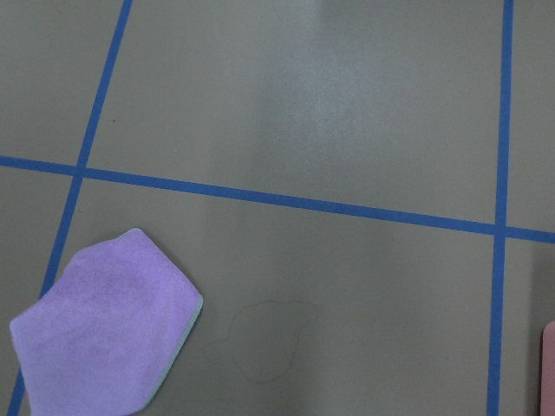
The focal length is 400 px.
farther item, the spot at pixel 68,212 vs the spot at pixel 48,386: the spot at pixel 68,212
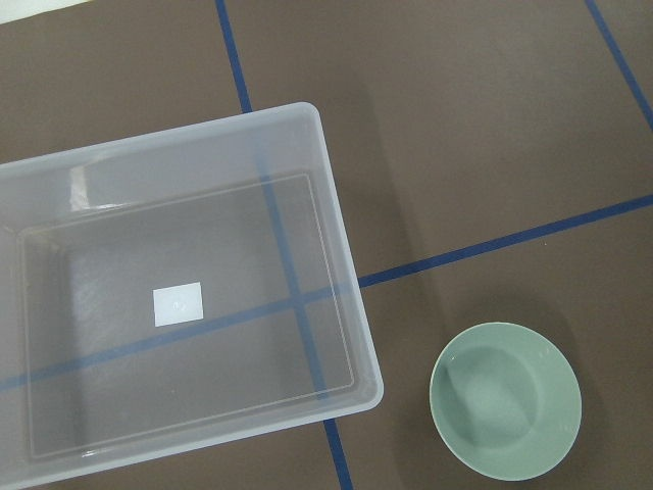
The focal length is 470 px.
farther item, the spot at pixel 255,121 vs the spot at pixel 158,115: the spot at pixel 158,115
